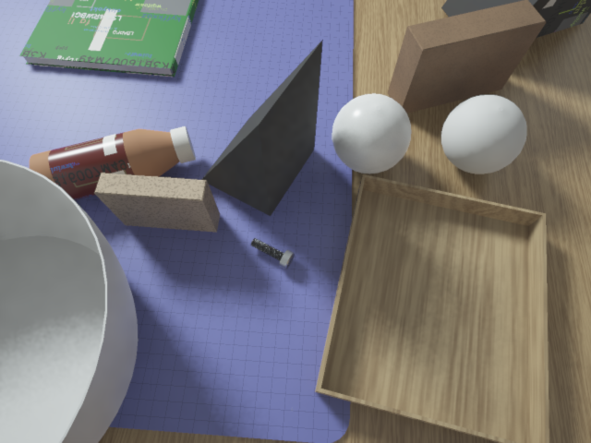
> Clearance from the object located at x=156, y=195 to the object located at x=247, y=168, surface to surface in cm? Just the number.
2.0
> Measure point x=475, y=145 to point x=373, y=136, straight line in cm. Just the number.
8.5
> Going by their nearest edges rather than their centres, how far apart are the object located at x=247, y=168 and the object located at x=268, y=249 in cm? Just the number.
2.6
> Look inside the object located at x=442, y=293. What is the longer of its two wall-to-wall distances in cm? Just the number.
16.9
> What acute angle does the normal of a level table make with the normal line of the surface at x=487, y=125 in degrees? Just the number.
30
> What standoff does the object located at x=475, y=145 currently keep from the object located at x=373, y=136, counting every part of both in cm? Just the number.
3.1
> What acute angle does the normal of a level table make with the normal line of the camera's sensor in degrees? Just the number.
25
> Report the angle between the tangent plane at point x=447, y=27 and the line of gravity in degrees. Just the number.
90
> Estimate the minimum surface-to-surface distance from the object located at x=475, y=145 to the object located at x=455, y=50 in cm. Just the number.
3.1
